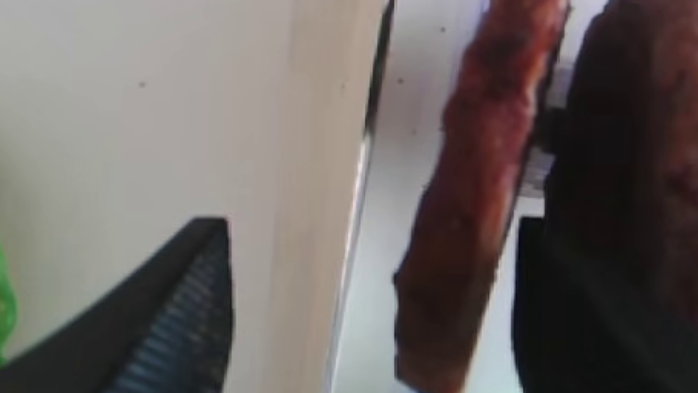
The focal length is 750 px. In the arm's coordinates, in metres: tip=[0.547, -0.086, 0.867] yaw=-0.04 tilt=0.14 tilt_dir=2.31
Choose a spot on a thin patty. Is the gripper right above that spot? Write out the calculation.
Thin patty: pixel (480, 161)
Spot straight below the gripper: (400, 128)
Gap right in the image ≈ 0.017 m
Gap up in the image ≈ 0.023 m (measured parallel to the ground, though from here the point appears below the landing spot)
Image right, in the arm's axes = (cos(yaw), sin(yaw)) = (cos(-0.04), sin(-0.04)) = (0.999, -0.040)
Image up, in the arm's axes = (-sin(yaw), cos(yaw)) = (0.040, 0.999)
Move = gap right * image right + gap up * image up = 0.017 * (0.999, -0.040) + 0.023 * (0.040, 0.999) = (0.018, 0.022) m
New position = tip + move = (0.547, -0.086) + (0.018, 0.022) = (0.565, -0.064) m
Distance to move = sqrt(0.018^2 + 0.022^2) = 0.028 m
Lined up (within 0.02 m)? 0.028 >= 0.02, so no
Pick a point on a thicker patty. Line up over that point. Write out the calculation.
Thicker patty: pixel (677, 152)
Spot straight below the gripper: (400, 128)
Gap right in the image ≈ 0.044 m
Gap up in the image ≈ 0.025 m (measured parallel to the ground, though from here the point appears below the landing spot)
Image right, in the arm's axes = (cos(yaw), sin(yaw)) = (cos(-0.04), sin(-0.04)) = (0.999, -0.040)
Image up, in the arm's axes = (-sin(yaw), cos(yaw)) = (0.040, 0.999)
Move = gap right * image right + gap up * image up = 0.044 * (0.999, -0.040) + 0.025 * (0.040, 0.999) = (0.045, 0.023) m
New position = tip + move = (0.547, -0.086) + (0.045, 0.023) = (0.592, -0.063) m
Distance to move = sqrt(0.045^2 + 0.023^2) = 0.051 m
Lined up before moving (within 0.02 m)? 0.051 >= 0.02, so no
